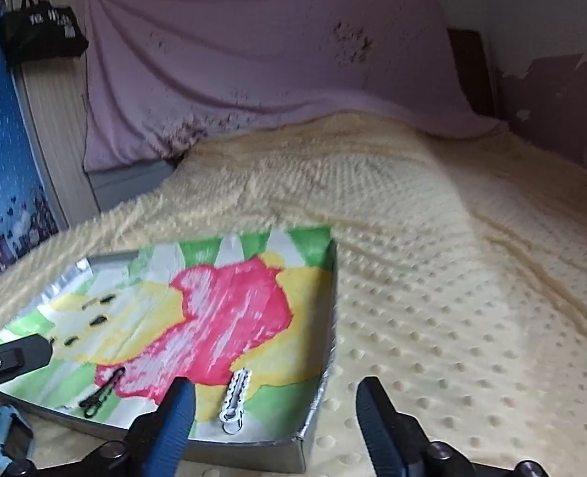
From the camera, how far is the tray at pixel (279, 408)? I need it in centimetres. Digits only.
19.1

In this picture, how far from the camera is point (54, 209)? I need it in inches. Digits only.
45.7

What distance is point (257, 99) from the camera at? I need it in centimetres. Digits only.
129.9

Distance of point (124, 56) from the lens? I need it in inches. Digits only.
53.1

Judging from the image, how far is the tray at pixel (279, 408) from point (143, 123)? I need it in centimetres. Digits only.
138.2

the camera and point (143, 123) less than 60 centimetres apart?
No

